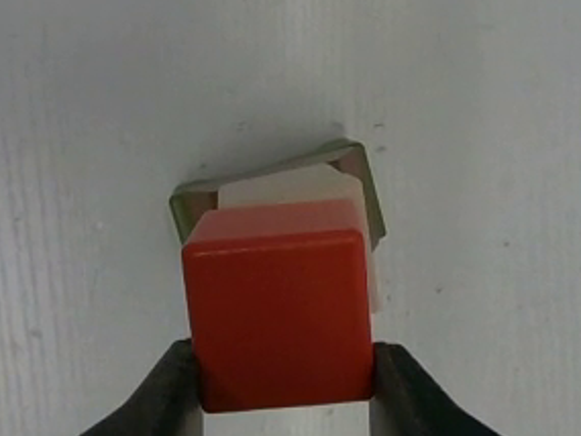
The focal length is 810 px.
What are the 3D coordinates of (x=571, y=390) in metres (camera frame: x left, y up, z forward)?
(-0.101, -0.062, 0.283)

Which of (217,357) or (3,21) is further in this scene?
(3,21)

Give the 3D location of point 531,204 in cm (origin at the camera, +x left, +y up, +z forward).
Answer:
(-8.2, 0.4, 27.3)

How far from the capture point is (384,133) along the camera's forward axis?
0.266 metres

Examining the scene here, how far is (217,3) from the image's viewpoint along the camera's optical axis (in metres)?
0.256

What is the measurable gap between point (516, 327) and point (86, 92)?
0.165 meters

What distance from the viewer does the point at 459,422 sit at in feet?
0.326

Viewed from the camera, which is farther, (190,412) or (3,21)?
(3,21)

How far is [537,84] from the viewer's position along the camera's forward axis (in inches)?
10.54

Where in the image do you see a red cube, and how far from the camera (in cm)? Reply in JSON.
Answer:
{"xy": [276, 300], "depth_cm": 13.2}

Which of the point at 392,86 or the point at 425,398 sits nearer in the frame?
the point at 425,398

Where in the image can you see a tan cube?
[296, 178]

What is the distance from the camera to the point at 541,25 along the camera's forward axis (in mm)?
265

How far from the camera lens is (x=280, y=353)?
0.439 feet

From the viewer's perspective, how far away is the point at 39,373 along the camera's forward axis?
0.878 feet

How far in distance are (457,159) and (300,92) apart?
0.057 m

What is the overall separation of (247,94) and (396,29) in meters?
0.053

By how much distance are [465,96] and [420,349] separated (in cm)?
8.7

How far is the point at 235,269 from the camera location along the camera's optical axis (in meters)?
0.131
